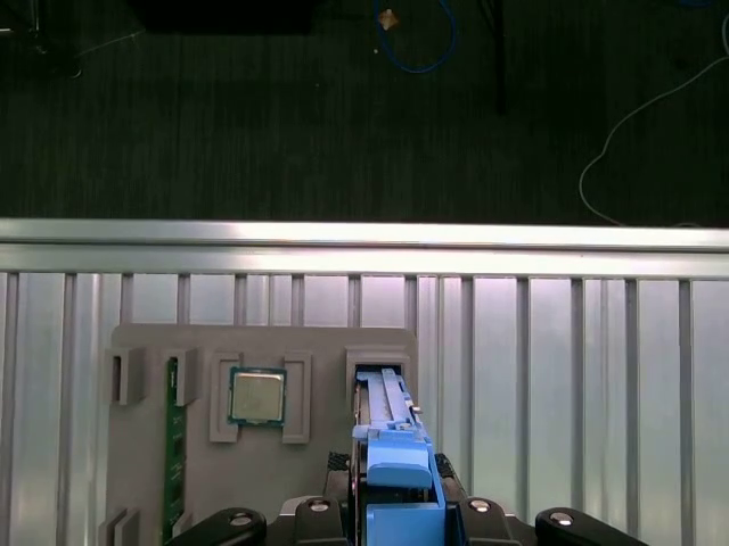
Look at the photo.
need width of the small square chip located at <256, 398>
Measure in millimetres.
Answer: It's about 36 mm across.
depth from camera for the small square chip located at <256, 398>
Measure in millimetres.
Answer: Somewhere near 291 mm.
